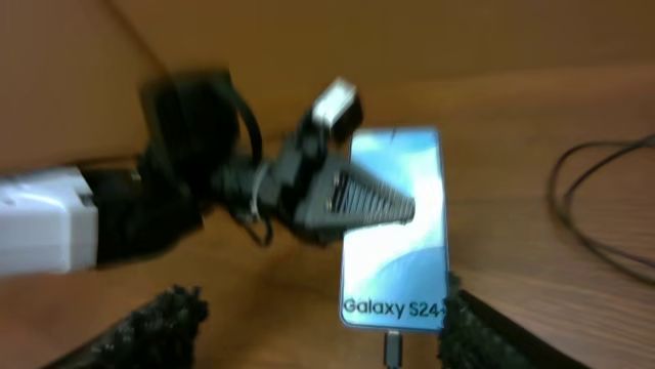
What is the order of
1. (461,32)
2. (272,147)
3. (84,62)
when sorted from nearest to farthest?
(461,32) → (272,147) → (84,62)

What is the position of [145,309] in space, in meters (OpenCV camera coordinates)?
(-0.041, 0.029, 0.076)

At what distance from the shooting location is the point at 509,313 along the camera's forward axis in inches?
13.76

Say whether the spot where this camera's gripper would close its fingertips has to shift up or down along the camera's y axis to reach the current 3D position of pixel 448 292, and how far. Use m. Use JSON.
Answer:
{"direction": "down", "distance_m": 0.040}

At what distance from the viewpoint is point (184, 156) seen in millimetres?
257

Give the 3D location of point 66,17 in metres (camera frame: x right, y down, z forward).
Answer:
(-0.612, -0.391, 0.780)

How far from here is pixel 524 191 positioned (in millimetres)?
426

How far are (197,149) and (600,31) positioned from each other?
1.894ft

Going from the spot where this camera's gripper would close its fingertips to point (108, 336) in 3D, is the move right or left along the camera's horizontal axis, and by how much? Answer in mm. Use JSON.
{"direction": "left", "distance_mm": 41}

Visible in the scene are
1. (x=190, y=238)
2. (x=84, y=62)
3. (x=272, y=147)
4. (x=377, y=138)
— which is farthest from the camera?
(x=84, y=62)

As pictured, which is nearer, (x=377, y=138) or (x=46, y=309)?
(x=377, y=138)

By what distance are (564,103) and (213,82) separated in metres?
0.499

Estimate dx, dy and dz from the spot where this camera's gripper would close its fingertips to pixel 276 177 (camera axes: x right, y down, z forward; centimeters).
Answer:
(-3.4, -3.9, 14.3)

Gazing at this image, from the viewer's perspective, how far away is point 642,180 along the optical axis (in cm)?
38.1

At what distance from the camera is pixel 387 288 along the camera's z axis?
235mm

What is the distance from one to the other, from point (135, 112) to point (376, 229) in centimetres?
92.8

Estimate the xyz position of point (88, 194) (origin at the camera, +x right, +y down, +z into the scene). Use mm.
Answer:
(-160, 8, 224)

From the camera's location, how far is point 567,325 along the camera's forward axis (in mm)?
325

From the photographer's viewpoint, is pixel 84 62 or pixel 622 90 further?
pixel 84 62

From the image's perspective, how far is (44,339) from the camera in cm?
58.8

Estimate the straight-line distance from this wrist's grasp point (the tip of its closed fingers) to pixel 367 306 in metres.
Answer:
0.150

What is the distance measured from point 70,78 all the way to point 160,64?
222mm

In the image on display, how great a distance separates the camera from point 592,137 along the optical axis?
0.436m

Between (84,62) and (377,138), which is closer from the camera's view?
(377,138)

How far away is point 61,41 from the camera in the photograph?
0.777 m

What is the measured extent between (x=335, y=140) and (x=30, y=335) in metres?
0.713

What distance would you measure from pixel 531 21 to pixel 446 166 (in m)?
0.258
